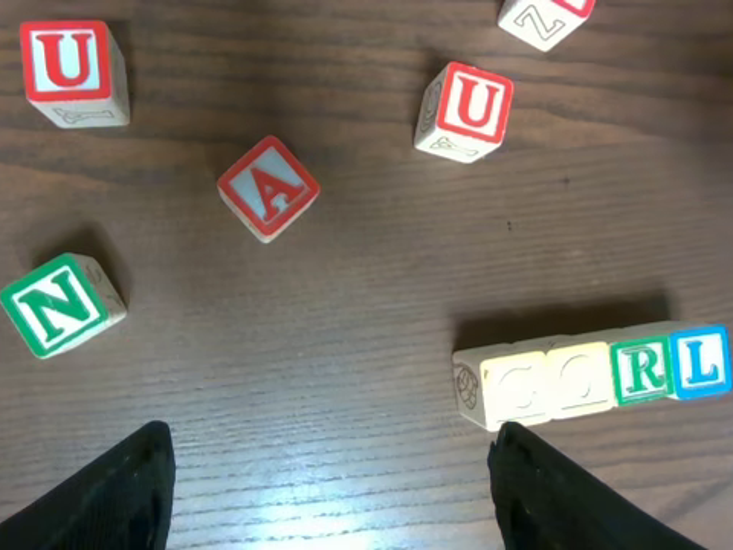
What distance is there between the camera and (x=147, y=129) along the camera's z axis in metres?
0.208

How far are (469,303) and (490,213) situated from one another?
0.147 feet

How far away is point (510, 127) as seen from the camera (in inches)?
9.76

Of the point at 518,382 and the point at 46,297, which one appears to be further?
the point at 518,382

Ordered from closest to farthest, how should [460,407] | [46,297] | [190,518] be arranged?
[46,297] < [190,518] < [460,407]

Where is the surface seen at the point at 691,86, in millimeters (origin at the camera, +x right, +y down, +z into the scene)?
(170, -99, 272)

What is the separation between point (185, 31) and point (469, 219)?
15.5 cm

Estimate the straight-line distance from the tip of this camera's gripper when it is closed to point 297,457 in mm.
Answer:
135

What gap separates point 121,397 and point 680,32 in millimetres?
330

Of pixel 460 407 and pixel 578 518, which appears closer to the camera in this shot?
pixel 578 518

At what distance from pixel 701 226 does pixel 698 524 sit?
0.154 metres

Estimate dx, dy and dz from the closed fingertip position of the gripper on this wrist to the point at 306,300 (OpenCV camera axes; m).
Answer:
(-0.019, -0.023, 0.127)

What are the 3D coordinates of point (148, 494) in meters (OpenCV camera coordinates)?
(-0.038, 0.038, 0.083)

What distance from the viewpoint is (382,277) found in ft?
0.757

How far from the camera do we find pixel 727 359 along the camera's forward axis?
23.7 cm

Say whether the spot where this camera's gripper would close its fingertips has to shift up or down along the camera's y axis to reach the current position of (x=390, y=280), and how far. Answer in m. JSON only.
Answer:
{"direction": "up", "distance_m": 0.031}

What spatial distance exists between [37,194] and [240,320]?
0.100 m

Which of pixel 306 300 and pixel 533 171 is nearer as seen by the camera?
pixel 306 300

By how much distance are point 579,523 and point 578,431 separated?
0.209 m

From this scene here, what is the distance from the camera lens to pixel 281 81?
8.75 inches

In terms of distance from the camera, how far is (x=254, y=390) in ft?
0.708

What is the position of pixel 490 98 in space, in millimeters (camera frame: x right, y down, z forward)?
(52, -74, 213)

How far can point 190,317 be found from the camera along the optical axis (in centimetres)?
21.0

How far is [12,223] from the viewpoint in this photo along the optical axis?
194 mm

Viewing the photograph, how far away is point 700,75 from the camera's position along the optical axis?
0.899 feet

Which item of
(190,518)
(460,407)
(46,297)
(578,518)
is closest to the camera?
(578,518)

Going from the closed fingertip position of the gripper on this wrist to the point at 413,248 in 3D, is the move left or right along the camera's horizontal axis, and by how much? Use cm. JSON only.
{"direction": "right", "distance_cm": 3.0}
